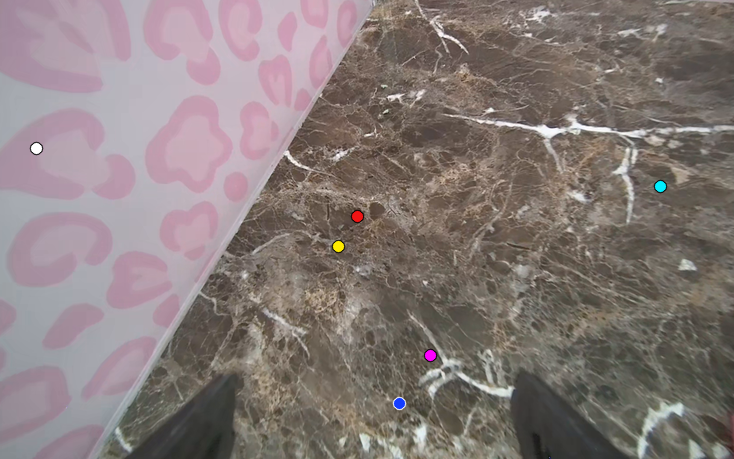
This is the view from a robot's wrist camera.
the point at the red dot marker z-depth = 28.8 cm
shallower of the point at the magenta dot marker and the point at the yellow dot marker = the point at the magenta dot marker
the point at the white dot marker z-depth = 20.2 cm
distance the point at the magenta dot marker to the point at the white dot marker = 30.7 cm
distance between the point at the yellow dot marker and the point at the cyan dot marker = 27.6 cm
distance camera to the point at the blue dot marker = 21.9 cm
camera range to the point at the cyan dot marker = 23.6 cm
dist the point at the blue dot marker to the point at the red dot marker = 15.1 cm
